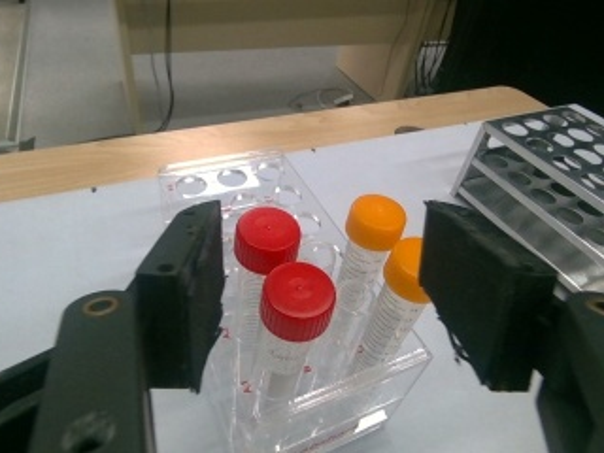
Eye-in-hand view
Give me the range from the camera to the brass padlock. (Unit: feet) I can't answer that: there isn't a brass padlock in the photo.
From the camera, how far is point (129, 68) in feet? ~4.6 ft
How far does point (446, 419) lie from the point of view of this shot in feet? ~0.7 ft
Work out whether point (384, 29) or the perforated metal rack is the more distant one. Point (384, 29)
